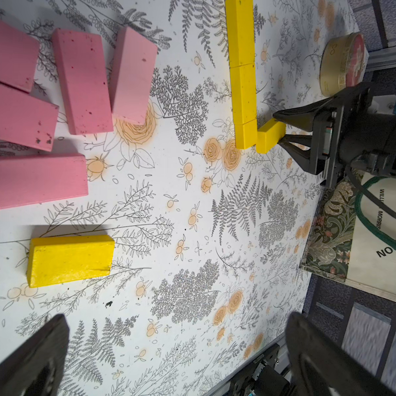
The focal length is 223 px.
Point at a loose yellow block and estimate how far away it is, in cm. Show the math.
Location: (69, 260)
Edges: (69, 236), (72, 281)
Size in pixels = √((72 - 69)² + (281 - 236)²) = 45 px
Physical size ≈ 3.3 cm
Depth = focal length × physical size / size in pixels = 223 × 3.3 / 45 = 16.4 cm
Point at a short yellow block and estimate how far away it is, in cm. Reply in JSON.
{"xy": [270, 136], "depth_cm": 31.3}
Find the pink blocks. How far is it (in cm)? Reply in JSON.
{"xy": [80, 82], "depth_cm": 14.9}
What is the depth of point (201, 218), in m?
0.282
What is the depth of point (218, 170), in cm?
28.4
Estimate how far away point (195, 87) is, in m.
0.233
